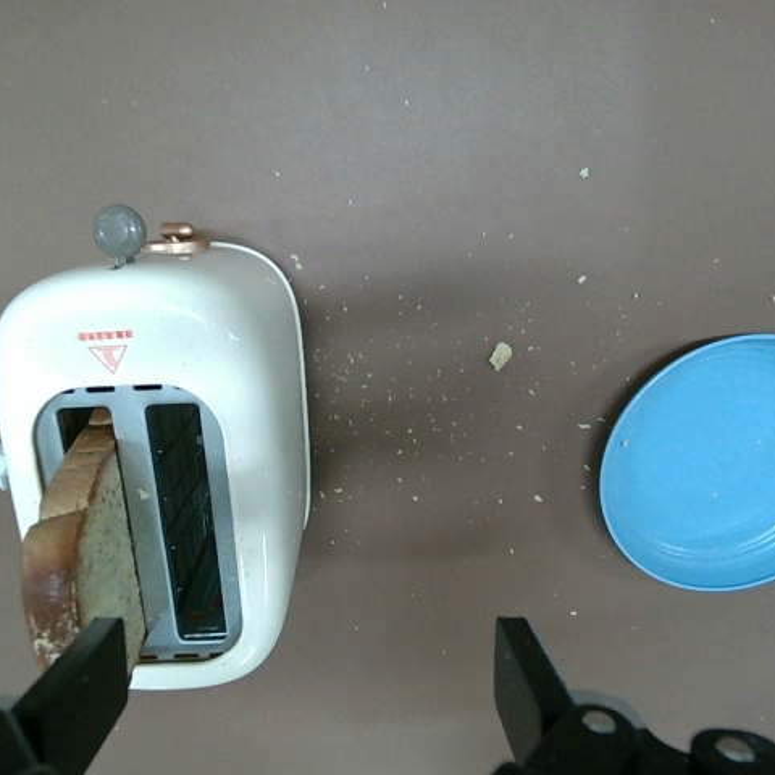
**Left or right: which way does the blue plate near x=732, y=464 travel to reach the slice in this shot?**
Left

**Does the toaster have to be shifted right or left in the frame to come in line with the gripper?**
Right

**Along the camera's depth axis, is the blue plate near x=732, y=464 farther or closer than the slice?**
Farther

**With the camera as the reference point, is the blue plate near x=732, y=464 closer or farther than the toaster?**
Farther

**Direction in the image for moving the slice to the toaster? Answer up or down.**
Up

**in the photo, does the blue plate near x=732, y=464 have to go down or up to get to the toaster?**
Up

